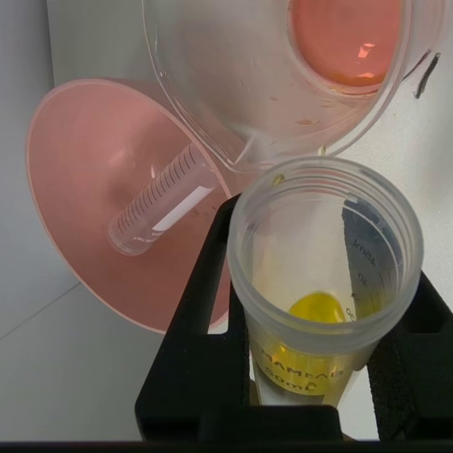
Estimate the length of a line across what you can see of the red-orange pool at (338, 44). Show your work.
True span ≈ 5.0 cm
Endpoints: (296, 44), (396, 44)
Span in pixels = 396 − 296 = 100 px
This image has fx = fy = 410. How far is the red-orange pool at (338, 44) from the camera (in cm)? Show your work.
Distance = focal length × true span ÷ span in pixels = 410 × 5.0 ÷ 100 = 20.5 cm
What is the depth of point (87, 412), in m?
0.52
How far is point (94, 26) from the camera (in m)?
0.26
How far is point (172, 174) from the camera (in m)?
0.23
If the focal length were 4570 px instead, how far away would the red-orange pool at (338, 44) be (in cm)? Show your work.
Distance = focal length × true span ÷ span in pixels = 4570 × 5.0 ÷ 100 = 228.5 cm
